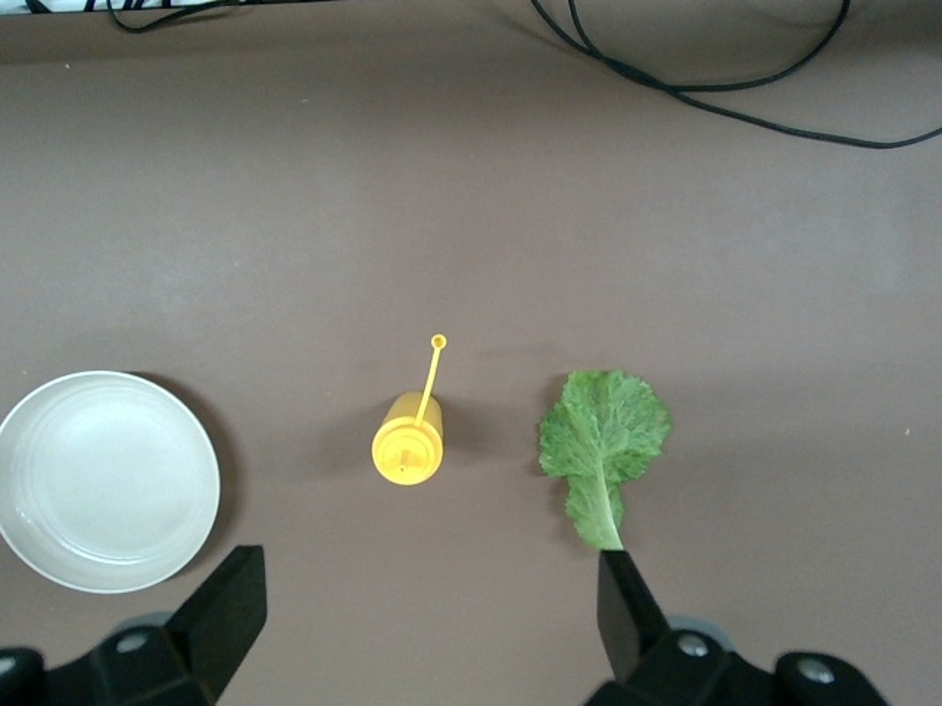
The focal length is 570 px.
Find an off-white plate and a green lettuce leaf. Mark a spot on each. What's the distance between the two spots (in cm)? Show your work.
Off-white plate: pixel (109, 471), depth ≈ 51.2 cm
Green lettuce leaf: pixel (607, 427), depth ≈ 51.4 cm
Offset in the image plane ≈ 45.2 cm
Depth offset = 51.4 - 51.2 = 0.2 cm
Total distance = √(offset in the image plane² + depth offset²) = √(45.2² + 0.2²) = 45.2 cm
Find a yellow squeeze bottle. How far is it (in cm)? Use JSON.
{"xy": [406, 441], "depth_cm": 37.3}
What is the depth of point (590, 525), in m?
0.51
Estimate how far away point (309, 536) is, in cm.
52.9
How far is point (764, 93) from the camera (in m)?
0.52
